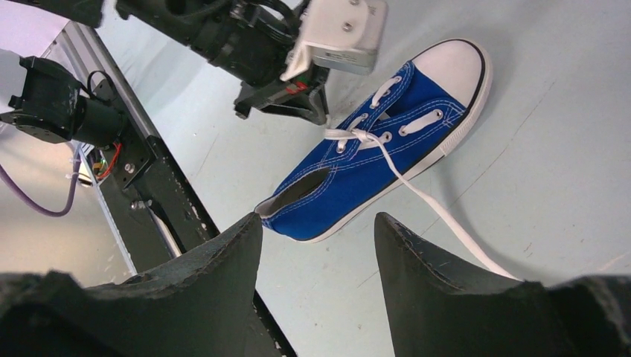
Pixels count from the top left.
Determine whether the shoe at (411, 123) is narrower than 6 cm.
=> No
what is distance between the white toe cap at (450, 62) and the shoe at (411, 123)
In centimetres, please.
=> Approx. 6.6 cm
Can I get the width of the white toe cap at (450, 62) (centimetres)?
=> Approx. 5.3 cm
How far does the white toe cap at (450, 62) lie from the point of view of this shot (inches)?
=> Approx. 11.1 in
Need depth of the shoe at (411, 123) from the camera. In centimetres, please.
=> Approx. 27.5 cm
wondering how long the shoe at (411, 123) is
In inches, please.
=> Approx. 9.5 in
